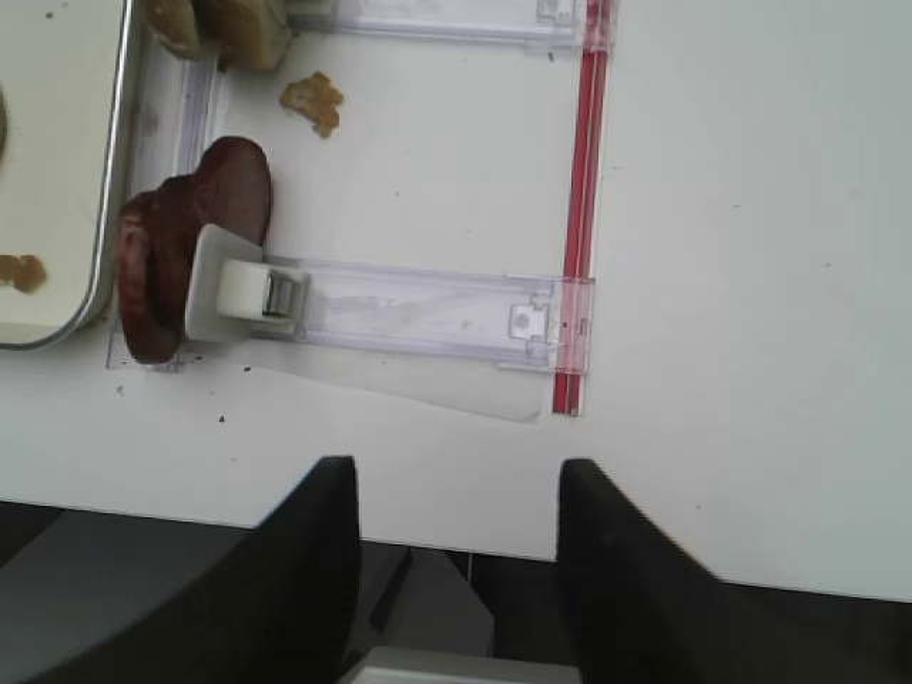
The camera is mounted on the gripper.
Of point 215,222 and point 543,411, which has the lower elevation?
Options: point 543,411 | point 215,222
point 543,411

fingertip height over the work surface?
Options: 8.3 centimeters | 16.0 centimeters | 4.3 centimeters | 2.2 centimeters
16.0 centimeters

